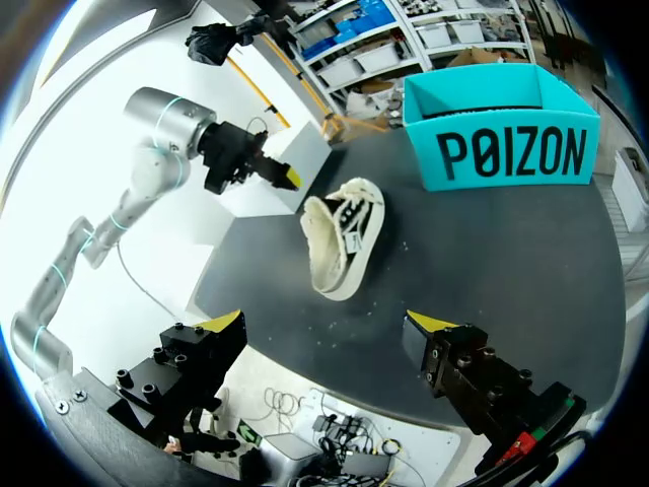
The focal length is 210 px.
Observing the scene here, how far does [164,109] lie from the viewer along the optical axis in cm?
22.2

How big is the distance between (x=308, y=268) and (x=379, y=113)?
2.352 m

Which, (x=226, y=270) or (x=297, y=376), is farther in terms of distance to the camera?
(x=297, y=376)

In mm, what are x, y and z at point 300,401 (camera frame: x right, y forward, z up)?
(-140, 979, -924)

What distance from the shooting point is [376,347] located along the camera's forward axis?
286 millimetres

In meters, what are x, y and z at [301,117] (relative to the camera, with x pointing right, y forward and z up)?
(-0.257, 2.082, 1.367)

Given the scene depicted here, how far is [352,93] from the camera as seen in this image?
6.981 feet

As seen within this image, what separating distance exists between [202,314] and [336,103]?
100.70 inches

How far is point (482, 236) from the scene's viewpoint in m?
0.276

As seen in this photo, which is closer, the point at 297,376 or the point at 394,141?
the point at 394,141

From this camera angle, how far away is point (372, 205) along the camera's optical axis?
0.398 meters

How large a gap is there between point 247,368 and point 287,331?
52.04 inches

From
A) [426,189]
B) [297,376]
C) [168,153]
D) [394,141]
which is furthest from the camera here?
[297,376]

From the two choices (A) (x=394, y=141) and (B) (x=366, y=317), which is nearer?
(B) (x=366, y=317)

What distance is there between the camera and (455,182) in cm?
33.5

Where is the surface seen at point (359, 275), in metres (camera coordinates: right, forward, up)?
(0.060, 0.365, -0.060)

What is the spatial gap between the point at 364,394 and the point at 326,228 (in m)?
0.282

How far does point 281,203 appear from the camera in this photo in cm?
57.9

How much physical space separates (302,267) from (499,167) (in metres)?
0.445

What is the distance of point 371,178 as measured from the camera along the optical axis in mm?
508

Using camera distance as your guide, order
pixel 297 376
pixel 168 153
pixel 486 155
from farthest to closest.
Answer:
pixel 297 376 > pixel 168 153 > pixel 486 155

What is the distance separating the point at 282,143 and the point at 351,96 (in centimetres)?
207.6

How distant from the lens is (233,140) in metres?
0.286
